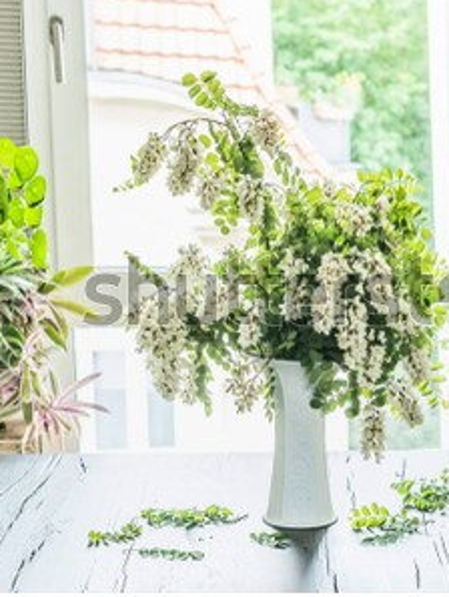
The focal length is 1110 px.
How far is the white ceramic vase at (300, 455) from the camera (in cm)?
166.5
